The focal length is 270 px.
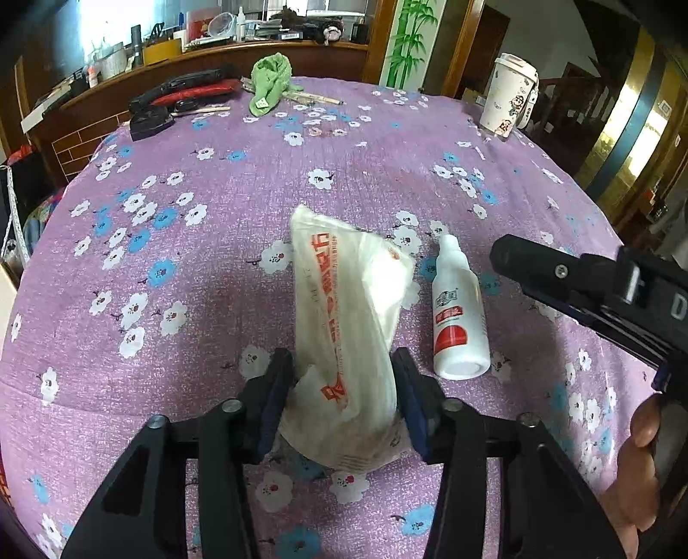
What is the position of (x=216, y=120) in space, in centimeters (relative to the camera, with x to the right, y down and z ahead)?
(-16.8, -22.2, 27.4)

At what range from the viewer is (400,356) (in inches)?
3.96

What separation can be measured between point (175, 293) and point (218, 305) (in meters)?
0.032

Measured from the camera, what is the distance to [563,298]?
7.4 cm

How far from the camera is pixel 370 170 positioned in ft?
0.772

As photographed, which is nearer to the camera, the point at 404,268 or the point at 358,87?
the point at 404,268

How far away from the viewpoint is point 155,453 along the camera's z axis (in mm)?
46

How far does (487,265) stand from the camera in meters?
0.191

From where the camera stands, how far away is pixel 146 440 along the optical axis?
5.0 cm

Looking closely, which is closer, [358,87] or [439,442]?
[439,442]

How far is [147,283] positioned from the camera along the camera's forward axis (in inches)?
5.43

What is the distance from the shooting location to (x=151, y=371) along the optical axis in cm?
11.0

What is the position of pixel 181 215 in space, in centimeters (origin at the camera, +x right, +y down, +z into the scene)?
(-12.5, -5.5, 17.3)

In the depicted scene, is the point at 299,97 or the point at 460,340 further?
the point at 299,97

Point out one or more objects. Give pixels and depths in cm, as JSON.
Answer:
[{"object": "tall white cartoon-printed cup", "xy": [509, 94], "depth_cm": 32.4}, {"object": "crumpled green cloth", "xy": [268, 84], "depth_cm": 29.5}, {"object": "white packet", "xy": [344, 327], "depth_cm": 10.1}]

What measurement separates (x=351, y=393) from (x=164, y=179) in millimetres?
249

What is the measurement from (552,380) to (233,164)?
32.4cm
